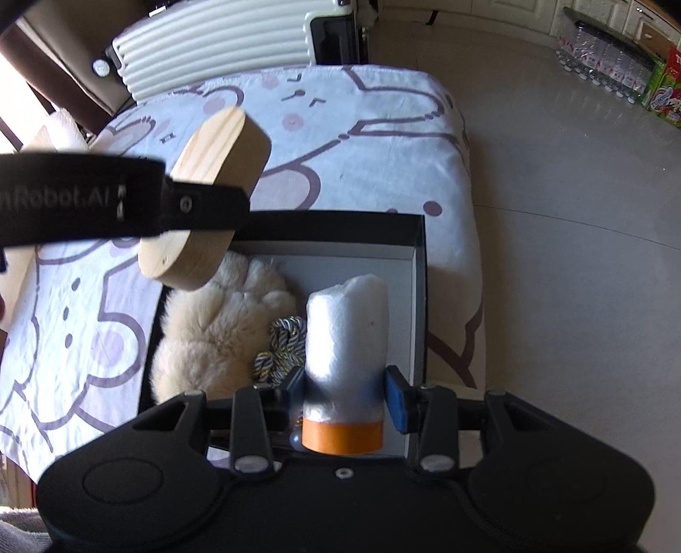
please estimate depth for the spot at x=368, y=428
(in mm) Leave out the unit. 116
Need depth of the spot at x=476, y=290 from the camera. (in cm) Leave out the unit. 28.9
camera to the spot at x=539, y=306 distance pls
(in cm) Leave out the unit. 43.4
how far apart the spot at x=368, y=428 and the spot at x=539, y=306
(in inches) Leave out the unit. 17.1
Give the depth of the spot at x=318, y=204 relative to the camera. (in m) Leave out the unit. 0.318
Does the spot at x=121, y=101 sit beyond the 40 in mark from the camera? No.
